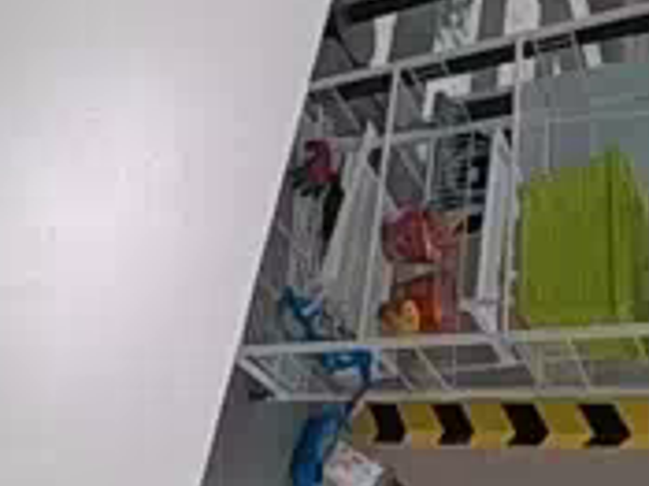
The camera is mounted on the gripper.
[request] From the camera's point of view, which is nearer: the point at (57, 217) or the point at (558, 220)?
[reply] The point at (57, 217).
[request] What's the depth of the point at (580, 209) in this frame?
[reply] Around 1.52 metres.
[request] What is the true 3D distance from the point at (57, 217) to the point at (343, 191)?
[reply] Around 1.72 metres.
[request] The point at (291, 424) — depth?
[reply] Around 2.00 metres.
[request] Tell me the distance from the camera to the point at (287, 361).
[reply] Around 1.82 metres.
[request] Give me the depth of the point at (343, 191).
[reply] Around 2.03 metres.
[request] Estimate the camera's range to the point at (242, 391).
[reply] Around 1.82 metres.
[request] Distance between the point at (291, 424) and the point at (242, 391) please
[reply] Around 0.24 metres.
